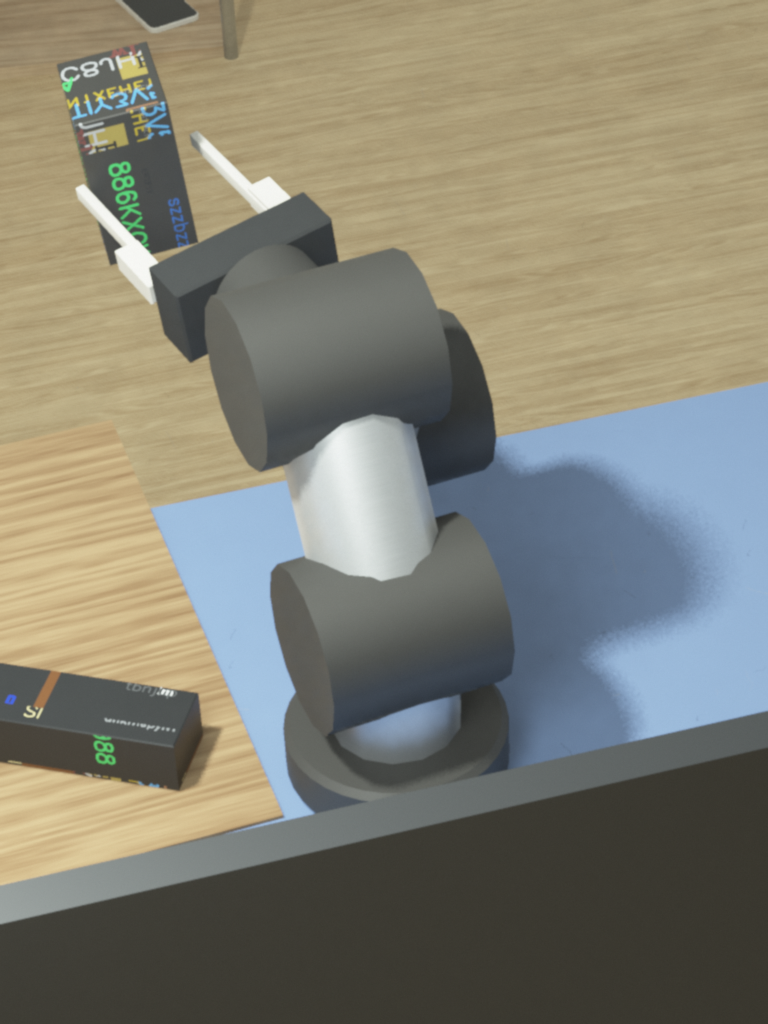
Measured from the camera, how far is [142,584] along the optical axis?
1792 millimetres

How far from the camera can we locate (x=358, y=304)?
152.9 centimetres

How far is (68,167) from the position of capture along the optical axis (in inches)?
130.79

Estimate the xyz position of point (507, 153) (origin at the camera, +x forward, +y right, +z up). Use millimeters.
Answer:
(3307, 146, 422)

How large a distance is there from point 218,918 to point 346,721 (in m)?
0.458

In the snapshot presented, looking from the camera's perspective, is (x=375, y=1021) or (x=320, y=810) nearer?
(x=375, y=1021)

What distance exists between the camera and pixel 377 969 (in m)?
1.151

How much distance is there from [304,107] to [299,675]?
1896 millimetres

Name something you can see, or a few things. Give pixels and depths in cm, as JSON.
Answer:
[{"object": "box", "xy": [129, 147], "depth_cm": 184.0}]

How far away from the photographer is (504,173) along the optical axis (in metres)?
3.274

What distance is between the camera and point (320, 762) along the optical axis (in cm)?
161.5

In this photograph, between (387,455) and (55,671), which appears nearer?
(387,455)

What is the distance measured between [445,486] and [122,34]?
180.5 centimetres

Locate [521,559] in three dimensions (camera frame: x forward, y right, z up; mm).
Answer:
(1800, 88, -30)

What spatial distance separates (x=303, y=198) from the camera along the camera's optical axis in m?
1.786

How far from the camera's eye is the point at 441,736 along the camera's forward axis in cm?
161.4

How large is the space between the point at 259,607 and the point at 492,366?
1.245 meters
